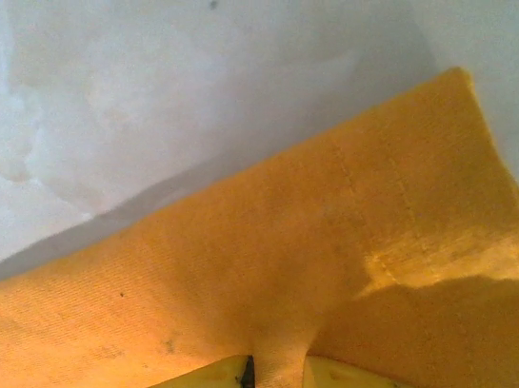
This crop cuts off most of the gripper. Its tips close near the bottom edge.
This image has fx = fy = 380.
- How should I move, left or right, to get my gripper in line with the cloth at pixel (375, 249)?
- Right.
